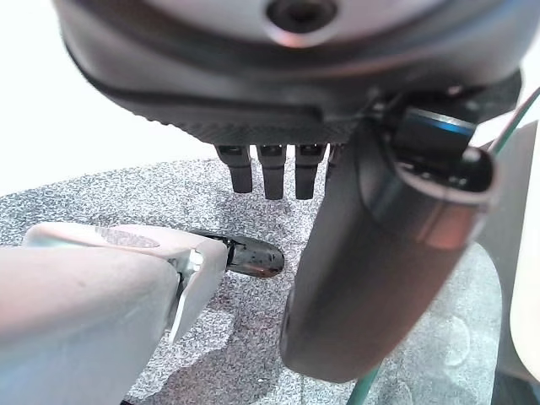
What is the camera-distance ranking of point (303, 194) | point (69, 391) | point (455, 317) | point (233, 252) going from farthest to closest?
1. point (455, 317)
2. point (233, 252)
3. point (303, 194)
4. point (69, 391)

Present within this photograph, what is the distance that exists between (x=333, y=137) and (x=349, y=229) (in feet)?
0.090

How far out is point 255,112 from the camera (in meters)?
0.061

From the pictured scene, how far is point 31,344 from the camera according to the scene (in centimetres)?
7.0

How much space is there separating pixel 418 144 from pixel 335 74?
2.3 cm

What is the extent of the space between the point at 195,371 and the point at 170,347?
0.191ft

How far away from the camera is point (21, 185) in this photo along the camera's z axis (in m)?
0.414

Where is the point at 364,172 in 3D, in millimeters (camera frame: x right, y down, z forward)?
(18, -9, 57)

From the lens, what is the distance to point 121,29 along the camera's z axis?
0.161 feet

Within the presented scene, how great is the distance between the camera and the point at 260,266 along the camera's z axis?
44.9 centimetres

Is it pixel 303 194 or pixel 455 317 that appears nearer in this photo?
pixel 303 194

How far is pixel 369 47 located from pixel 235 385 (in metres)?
0.509

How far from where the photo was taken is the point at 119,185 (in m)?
0.445

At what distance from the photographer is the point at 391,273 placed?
71 mm

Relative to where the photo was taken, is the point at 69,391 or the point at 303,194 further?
the point at 303,194

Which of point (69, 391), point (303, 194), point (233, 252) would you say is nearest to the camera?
point (69, 391)

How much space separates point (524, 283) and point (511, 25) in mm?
178

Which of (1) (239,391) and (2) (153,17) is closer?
(2) (153,17)

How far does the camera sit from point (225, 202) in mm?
474

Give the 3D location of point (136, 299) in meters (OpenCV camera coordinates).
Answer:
(-0.071, 0.042, 0.125)

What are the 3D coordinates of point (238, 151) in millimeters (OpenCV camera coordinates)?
(-21, -30, 123)

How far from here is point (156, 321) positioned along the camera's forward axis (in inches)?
5.98

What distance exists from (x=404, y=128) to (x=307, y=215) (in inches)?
17.46
